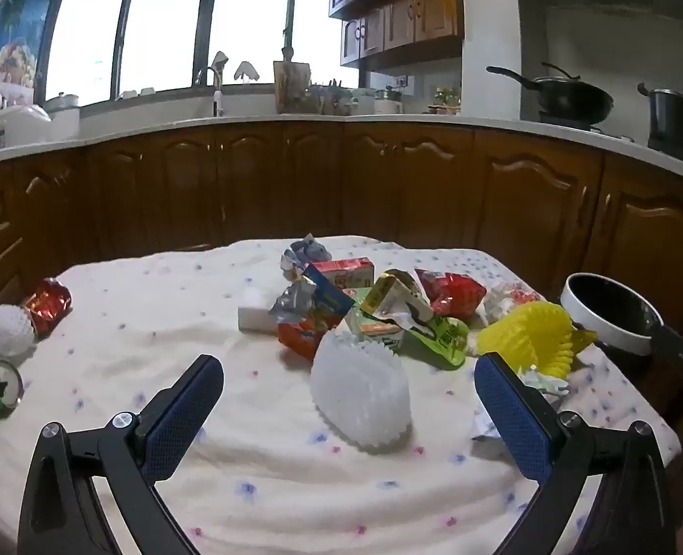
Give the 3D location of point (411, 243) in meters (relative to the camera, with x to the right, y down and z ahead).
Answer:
(0.303, -0.146, 1.292)

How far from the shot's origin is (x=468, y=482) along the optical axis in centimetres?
16.7

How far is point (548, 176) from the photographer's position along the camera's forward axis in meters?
0.67

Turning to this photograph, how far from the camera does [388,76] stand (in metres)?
1.94

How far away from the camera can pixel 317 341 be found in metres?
0.27

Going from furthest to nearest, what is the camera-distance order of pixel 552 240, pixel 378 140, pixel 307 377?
1. pixel 378 140
2. pixel 552 240
3. pixel 307 377

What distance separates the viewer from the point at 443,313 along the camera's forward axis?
1.072 ft

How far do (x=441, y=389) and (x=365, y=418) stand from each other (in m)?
0.09

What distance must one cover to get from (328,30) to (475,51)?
1462 millimetres

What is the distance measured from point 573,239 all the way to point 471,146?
460 mm

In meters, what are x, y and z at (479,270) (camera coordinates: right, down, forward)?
(0.232, -0.011, 0.478)

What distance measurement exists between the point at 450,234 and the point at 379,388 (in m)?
0.98

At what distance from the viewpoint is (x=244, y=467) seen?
0.18 metres

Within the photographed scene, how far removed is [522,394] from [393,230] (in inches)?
53.06

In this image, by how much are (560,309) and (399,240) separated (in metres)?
1.16

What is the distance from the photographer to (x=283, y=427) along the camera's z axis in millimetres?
216

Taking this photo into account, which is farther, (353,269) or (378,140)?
(378,140)

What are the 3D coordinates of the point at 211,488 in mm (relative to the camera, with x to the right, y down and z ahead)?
(-89, 144, 157)

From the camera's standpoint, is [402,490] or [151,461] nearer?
[151,461]

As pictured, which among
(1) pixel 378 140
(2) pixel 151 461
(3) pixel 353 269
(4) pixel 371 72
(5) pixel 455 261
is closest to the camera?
(2) pixel 151 461

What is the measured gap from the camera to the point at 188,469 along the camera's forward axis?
166 mm

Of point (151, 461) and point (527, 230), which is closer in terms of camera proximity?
point (151, 461)

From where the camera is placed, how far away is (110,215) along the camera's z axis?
1.19 meters
